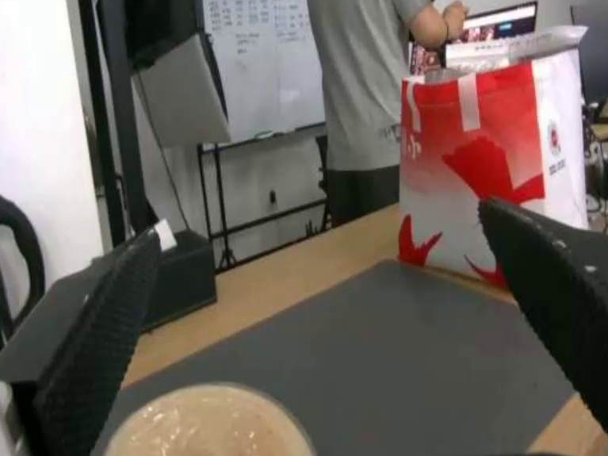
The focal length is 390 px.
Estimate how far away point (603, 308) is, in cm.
7.9
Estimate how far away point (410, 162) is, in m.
0.73
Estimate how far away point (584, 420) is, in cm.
41.4
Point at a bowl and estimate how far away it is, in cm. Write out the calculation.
Pixel: (211, 431)
Opposite edges: (119, 427), (298, 427)
Size in the image = 298 − 119 = 179 px
Physical size ≈ 17.2 cm
Depth = focal length × physical size ÷ size in the image = 390 × 17.2 ÷ 179 = 37.5 cm
